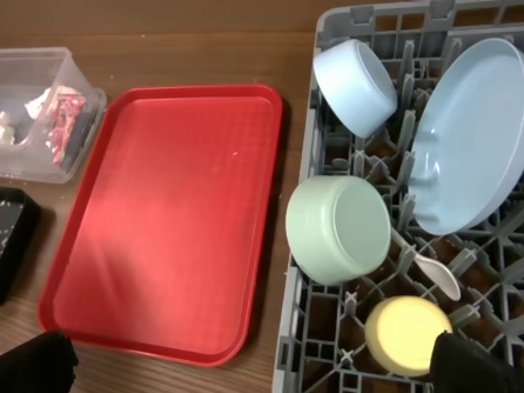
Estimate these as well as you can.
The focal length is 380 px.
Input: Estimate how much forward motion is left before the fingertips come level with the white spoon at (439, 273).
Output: It's 267 mm.
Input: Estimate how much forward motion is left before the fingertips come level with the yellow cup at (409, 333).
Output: It's 164 mm.
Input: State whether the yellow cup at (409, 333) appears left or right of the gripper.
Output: Confirmed: right.
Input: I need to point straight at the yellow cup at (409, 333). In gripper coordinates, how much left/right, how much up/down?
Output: The gripper should go 126 mm right and 143 mm down.
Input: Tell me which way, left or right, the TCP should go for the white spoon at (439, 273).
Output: Right, judging by the image.
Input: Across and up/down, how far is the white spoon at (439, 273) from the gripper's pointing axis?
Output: You'd move 199 mm right and 155 mm down.
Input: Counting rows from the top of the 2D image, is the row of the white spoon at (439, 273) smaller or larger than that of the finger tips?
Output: The row number is smaller for the white spoon at (439, 273).
